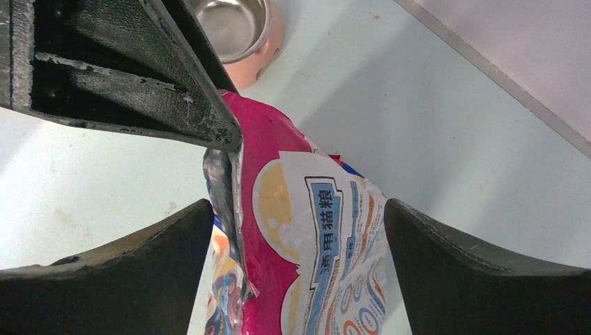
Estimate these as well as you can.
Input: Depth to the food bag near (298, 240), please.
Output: 6.2 inches
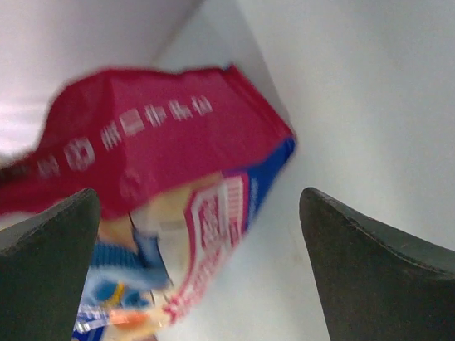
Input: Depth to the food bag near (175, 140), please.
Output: 10.3 inches
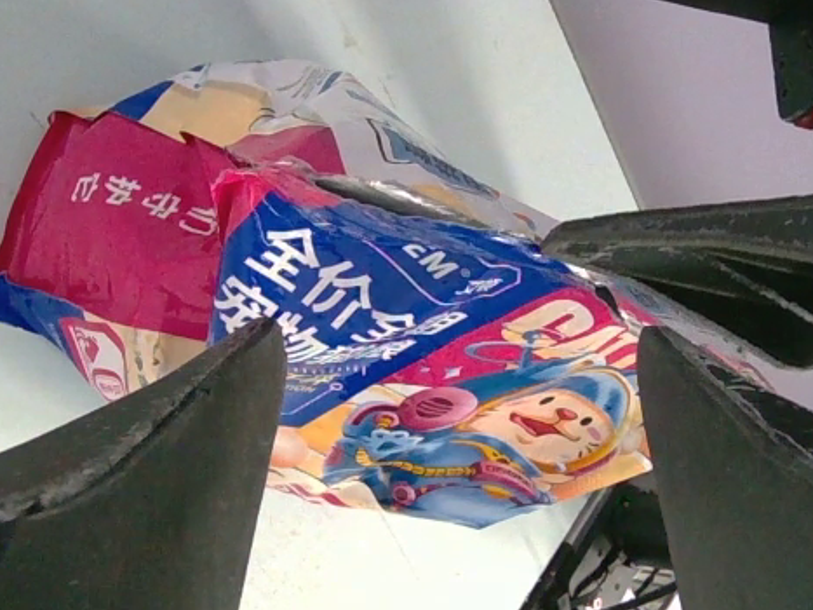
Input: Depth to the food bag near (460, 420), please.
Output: 12.8 inches
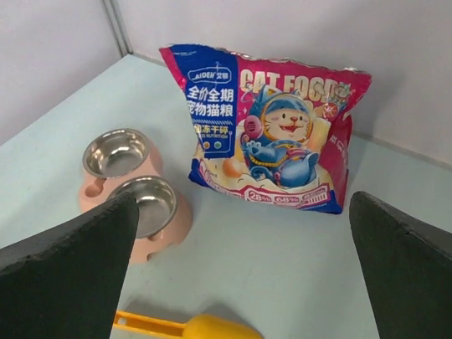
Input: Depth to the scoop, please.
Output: 19.7 inches
